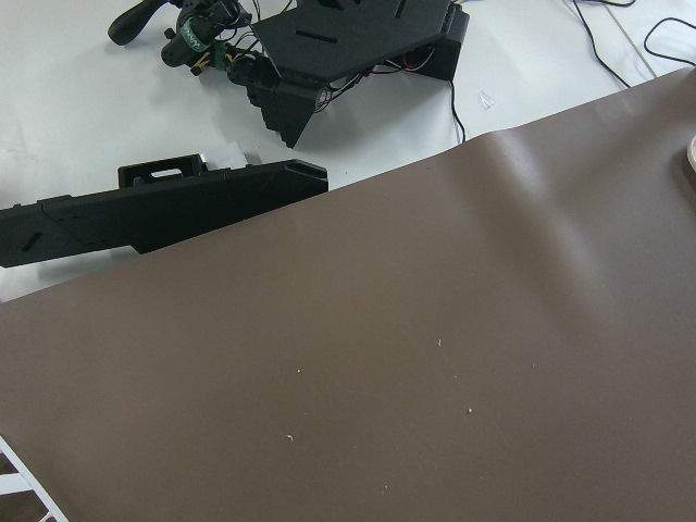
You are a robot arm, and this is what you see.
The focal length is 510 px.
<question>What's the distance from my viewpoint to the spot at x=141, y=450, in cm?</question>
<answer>48.1 centimeters</answer>
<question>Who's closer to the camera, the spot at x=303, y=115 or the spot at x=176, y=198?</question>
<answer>The spot at x=176, y=198</answer>
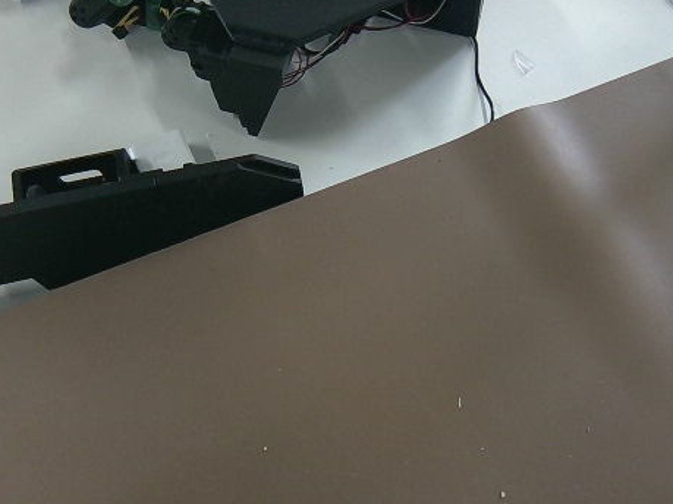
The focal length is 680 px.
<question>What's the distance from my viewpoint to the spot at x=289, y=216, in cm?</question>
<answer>55.9 centimeters</answer>
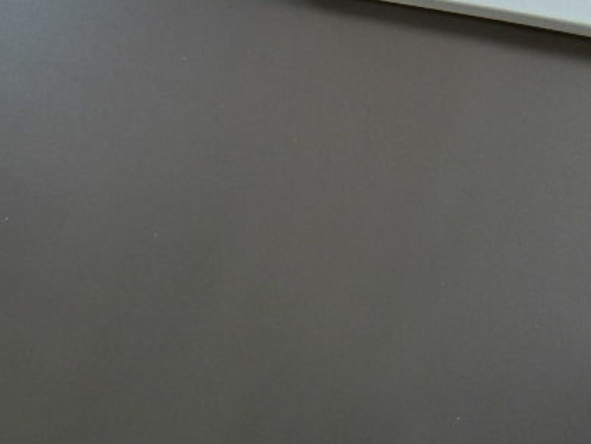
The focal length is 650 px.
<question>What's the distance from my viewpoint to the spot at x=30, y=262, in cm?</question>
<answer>33.0 centimeters</answer>
